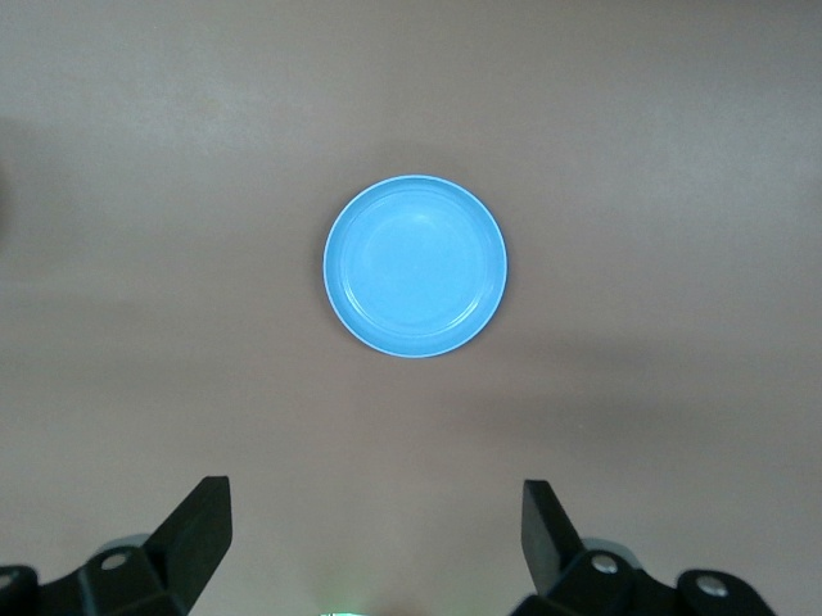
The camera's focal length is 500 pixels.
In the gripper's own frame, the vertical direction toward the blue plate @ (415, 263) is up.
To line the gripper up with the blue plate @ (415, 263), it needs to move 0.016 m right.
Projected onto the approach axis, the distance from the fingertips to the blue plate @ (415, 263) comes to 0.401 m.
